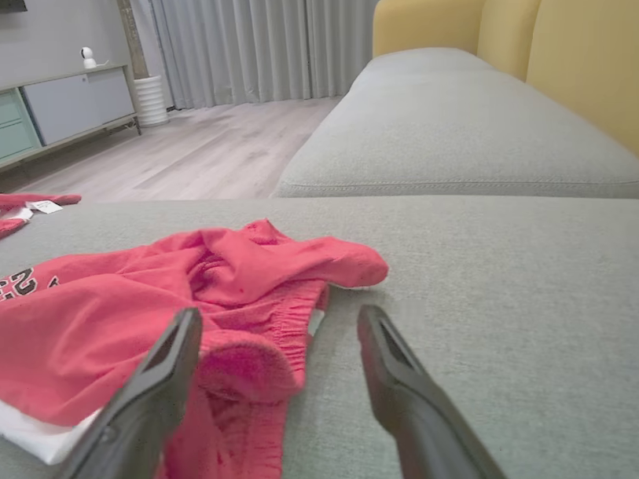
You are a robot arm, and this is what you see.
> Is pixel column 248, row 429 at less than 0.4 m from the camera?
yes
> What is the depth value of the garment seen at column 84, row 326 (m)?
0.19
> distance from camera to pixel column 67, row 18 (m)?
2.67
